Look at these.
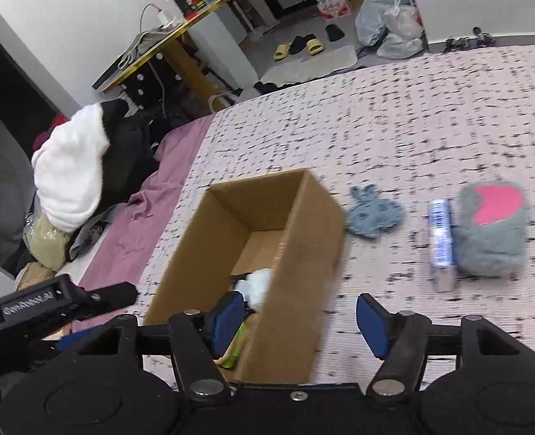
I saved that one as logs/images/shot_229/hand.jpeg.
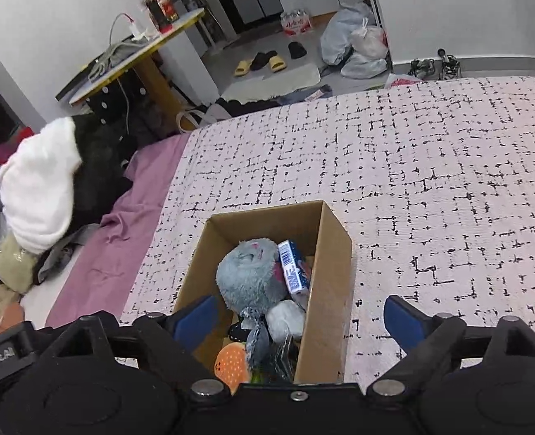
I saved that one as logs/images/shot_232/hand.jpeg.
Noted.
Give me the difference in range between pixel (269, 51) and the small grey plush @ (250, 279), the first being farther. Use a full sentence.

Subtracting the depth of the small grey plush @ (250, 279) from that of pixel (269, 51) gives 1.88 m.

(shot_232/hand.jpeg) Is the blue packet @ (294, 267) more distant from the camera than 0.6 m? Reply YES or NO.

NO

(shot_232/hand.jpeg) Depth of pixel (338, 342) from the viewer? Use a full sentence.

Pixel (338, 342) sits 0.26 m from the camera.

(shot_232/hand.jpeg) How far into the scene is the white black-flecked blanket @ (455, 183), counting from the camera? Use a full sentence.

Judging by eye, the white black-flecked blanket @ (455, 183) is 0.36 m from the camera.

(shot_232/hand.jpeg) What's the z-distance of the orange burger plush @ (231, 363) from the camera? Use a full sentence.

The orange burger plush @ (231, 363) has a depth from the camera of 0.30 m.

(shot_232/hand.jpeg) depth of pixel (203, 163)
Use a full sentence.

The depth of pixel (203, 163) is 0.64 m.

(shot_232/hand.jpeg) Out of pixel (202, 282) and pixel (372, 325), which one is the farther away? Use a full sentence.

Between pixel (202, 282) and pixel (372, 325), the more distant from the lens is pixel (202, 282).

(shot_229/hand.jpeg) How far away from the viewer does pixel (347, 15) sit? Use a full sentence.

Pixel (347, 15) sits 1.99 m from the camera.

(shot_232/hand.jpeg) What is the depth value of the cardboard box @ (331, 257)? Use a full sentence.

The distance between the camera and the cardboard box @ (331, 257) comes out to 0.28 m.

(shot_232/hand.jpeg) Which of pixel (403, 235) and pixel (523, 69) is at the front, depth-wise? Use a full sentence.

Between pixel (403, 235) and pixel (523, 69), the one closer to the camera is pixel (403, 235).

